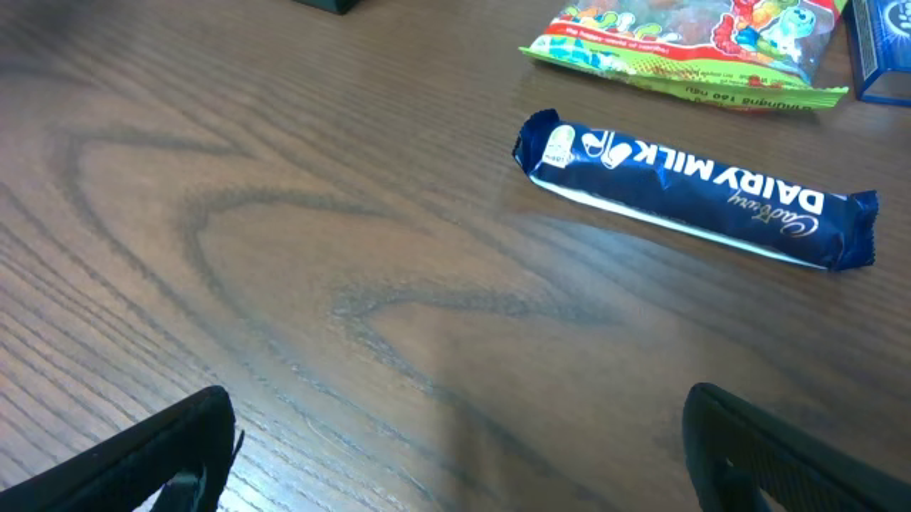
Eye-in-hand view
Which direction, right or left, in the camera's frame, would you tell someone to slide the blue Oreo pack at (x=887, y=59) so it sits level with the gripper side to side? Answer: Left
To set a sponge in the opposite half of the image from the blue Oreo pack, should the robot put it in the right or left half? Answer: Left
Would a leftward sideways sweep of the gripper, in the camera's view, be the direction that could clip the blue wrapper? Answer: No
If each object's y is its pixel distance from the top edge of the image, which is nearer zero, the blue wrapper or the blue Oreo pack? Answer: The blue Oreo pack
